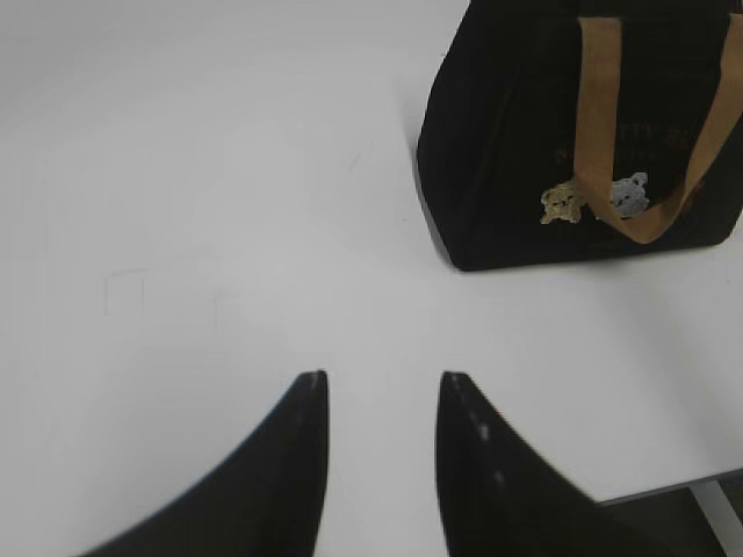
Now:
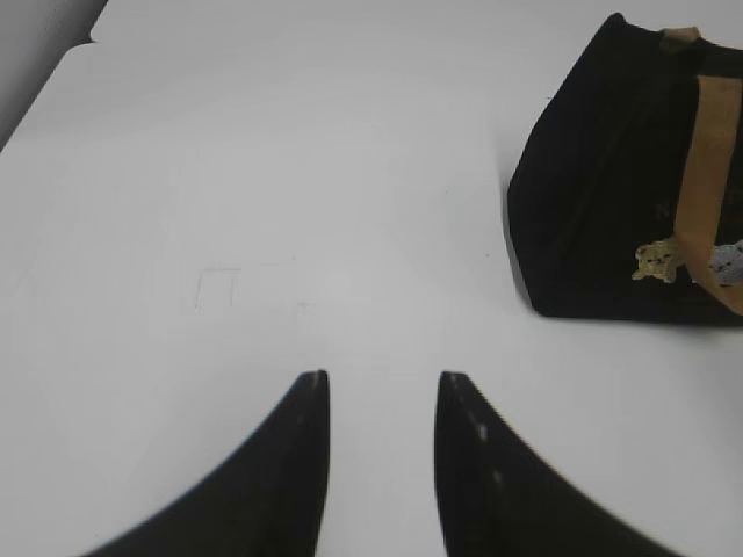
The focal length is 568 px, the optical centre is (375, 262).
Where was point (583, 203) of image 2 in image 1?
[487, 156]
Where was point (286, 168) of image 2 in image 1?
[183, 154]
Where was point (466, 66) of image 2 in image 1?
[358, 27]
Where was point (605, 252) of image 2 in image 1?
[513, 201]
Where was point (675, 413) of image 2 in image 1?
[594, 345]
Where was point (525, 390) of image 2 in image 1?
[455, 346]
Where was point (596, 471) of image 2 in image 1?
[529, 412]
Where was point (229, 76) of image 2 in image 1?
[105, 60]
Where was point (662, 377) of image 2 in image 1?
[579, 313]
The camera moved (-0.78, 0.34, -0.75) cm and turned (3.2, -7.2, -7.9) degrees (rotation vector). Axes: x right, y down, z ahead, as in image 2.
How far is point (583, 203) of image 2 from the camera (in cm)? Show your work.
Same point in image 1: (487, 156)
Lens distortion: small
With the camera's turn undone = (487, 156) rotated by (-3.2, 7.2, 7.9) degrees = (574, 207)
Disparity in x = 574 - 583 = -9 px, too small to triangulate
Depth ≈ 37.0 cm
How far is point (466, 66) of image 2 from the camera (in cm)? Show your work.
Same point in image 1: (358, 27)
Lens distortion: small
With the camera's turn undone = (358, 27) rotated by (-3.2, 7.2, 7.9) degrees = (459, 66)
Disparity in x = 459 - 466 = -7 px, too small to triangulate
Depth ≈ 63.3 cm
